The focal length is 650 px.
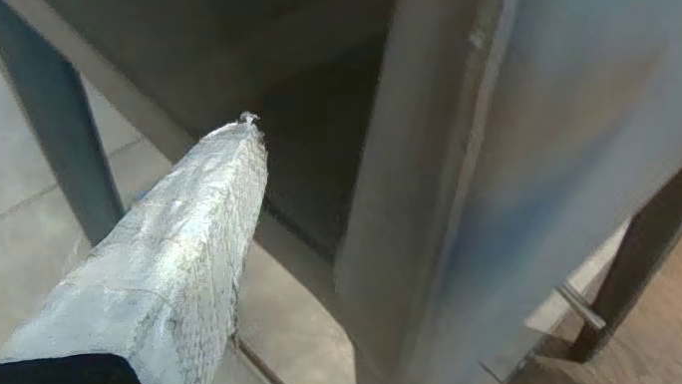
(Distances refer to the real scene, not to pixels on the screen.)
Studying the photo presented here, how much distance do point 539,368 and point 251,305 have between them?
37.8cm

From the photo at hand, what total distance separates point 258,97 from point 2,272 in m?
0.709

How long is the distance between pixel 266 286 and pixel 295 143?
0.617 m

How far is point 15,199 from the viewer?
3.105ft

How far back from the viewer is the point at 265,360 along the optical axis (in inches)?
31.97

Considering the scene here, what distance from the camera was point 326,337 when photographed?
0.835 meters

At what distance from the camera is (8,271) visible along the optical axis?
881 millimetres

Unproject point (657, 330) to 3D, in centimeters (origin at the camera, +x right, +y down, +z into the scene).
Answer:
(44.1, 19.6, 85.2)

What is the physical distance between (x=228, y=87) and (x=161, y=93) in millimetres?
28

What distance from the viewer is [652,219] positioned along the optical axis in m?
0.575

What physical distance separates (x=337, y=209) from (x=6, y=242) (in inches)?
30.32

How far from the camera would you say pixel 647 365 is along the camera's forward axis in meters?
0.821

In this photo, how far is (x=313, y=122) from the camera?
0.286 metres

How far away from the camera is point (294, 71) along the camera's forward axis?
30.4 cm

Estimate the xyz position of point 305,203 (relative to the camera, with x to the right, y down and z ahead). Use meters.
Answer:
(-0.012, 0.005, 0.261)

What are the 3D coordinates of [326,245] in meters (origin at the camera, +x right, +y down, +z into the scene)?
(-0.004, 0.020, 0.249)

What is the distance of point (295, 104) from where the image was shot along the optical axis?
29.1 cm

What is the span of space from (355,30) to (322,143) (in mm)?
73
